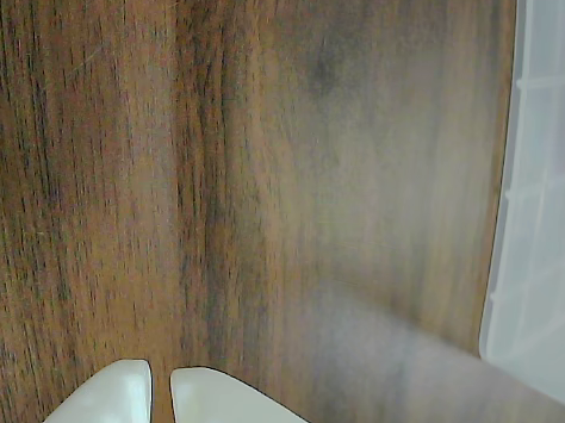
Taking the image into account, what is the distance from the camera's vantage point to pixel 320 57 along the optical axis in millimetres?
181

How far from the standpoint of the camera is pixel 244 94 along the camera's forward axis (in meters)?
0.170

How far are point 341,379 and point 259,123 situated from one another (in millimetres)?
122

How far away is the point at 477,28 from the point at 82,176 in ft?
0.594

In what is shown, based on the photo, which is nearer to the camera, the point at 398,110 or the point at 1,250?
the point at 1,250

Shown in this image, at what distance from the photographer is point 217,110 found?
166 millimetres

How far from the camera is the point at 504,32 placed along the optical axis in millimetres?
237

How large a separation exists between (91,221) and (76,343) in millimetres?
40

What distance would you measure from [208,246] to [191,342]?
3.5 cm

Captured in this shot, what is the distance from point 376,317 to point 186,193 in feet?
0.357

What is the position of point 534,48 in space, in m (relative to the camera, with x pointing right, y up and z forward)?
(0.132, 0.083, 0.245)

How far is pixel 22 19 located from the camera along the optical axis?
0.419 feet

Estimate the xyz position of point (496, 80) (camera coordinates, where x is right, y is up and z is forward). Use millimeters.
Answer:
(105, 62, 240)

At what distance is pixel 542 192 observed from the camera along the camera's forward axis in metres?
0.270

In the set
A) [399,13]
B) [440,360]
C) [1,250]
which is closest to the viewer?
[1,250]

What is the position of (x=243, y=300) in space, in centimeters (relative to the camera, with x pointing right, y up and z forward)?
(-1.3, -3.1, 19.0)

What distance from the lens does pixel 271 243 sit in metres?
0.190

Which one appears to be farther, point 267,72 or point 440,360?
point 440,360

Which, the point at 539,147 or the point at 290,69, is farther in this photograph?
the point at 539,147

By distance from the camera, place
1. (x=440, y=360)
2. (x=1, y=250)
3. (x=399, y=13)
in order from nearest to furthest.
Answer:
1. (x=1, y=250)
2. (x=399, y=13)
3. (x=440, y=360)

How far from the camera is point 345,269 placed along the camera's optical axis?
0.213 metres

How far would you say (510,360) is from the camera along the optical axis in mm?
301
